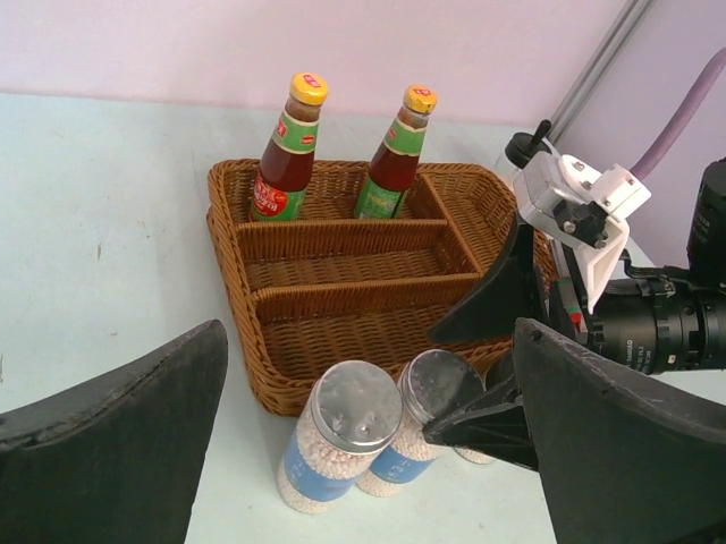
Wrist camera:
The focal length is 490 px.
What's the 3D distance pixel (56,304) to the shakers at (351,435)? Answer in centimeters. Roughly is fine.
Straight line: 32 centimetres.
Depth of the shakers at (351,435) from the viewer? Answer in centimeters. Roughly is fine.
28 centimetres, roughly.
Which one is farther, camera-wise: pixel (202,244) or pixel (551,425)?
Pixel (202,244) is further away.
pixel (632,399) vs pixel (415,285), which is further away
Pixel (415,285) is farther.
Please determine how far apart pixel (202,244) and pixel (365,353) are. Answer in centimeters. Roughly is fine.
My estimate is 21 centimetres.
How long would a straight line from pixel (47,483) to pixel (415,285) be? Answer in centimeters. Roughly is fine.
They're about 45 centimetres apart.
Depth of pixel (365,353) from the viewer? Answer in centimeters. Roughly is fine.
Estimated at 49 centimetres.
